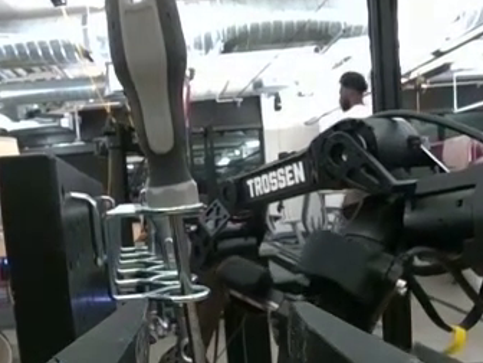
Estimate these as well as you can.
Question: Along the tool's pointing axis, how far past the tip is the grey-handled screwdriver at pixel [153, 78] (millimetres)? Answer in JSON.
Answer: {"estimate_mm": 109}

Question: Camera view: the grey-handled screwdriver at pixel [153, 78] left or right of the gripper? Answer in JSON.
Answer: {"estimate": "left"}

